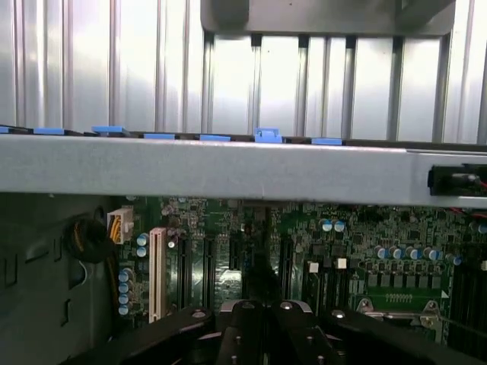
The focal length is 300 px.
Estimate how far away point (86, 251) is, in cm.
18.1
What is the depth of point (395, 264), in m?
0.241
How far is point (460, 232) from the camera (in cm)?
24.1
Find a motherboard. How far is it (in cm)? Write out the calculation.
Pixel: (381, 261)
Opposite edges: (119, 258), (452, 275)
Span in pixels = √((452 - 119)² + (275 - 258)²) = 333 px
True span ≈ 27.2 cm
Distance from the camera = focal length · true span / span in pixels = 300 · 27.2 / 333 = 24.5 cm
